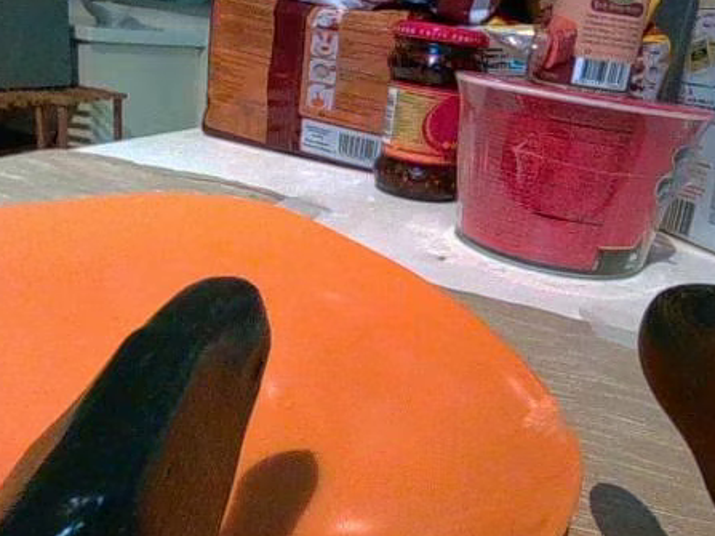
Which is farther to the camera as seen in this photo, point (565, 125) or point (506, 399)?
point (565, 125)

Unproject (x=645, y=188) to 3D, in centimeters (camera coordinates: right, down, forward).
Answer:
(13.5, -3.8, 29.0)

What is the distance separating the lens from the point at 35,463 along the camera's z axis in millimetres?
64

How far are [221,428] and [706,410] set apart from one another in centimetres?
6.4

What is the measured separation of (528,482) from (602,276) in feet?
0.68

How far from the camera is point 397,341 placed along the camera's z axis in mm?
178

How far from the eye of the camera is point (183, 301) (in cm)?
8.8

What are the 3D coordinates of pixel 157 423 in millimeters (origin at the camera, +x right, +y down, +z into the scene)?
(-19, 15, 65)

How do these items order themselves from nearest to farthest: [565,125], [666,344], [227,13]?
[666,344] < [565,125] < [227,13]

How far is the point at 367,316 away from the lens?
193mm

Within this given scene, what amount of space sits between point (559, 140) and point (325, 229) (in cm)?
11.7

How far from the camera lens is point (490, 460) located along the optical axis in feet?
0.43

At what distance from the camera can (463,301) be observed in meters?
0.25

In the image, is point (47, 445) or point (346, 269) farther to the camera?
point (346, 269)

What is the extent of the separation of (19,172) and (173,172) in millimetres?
78

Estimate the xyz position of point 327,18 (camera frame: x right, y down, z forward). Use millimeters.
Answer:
(-21, -176, 450)

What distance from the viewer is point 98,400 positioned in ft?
0.22

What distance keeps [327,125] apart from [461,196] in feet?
0.56

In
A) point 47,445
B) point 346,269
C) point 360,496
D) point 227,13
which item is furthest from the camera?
point 227,13

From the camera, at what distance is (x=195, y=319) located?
3.27 inches

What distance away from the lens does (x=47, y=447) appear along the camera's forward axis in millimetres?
65

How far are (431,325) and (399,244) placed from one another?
0.15m

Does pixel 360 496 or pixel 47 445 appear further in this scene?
pixel 360 496
